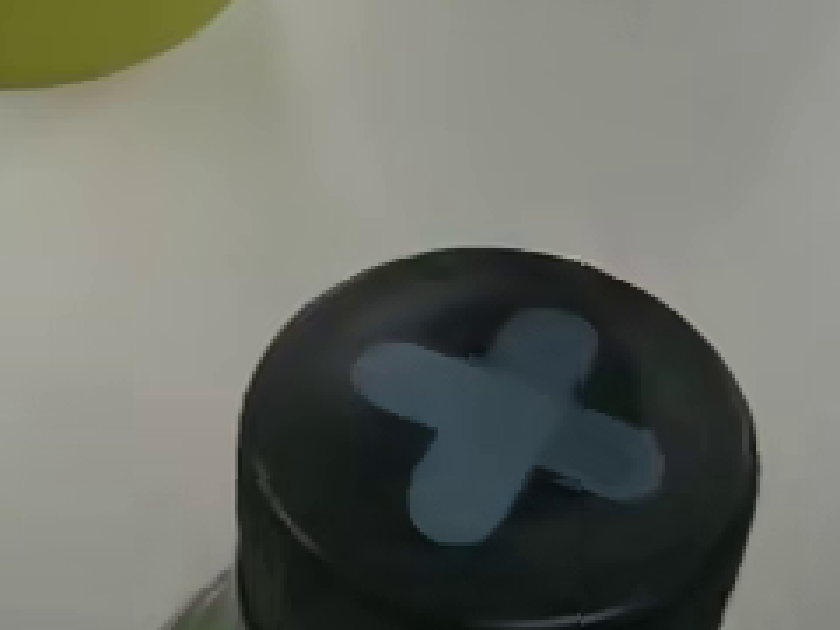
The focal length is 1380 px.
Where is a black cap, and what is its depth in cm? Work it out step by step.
Location: (460, 544)
Edges: (239, 542), (743, 542)
Size in the image = 743 − 239 = 504 px
Actual size ≈ 2.8 cm
Distance = focal length × actual size ÷ size in the image = 1380 × 2.8 ÷ 504 = 7.7 cm
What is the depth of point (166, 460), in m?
0.343
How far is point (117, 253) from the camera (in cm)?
39.4
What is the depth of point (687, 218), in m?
0.398
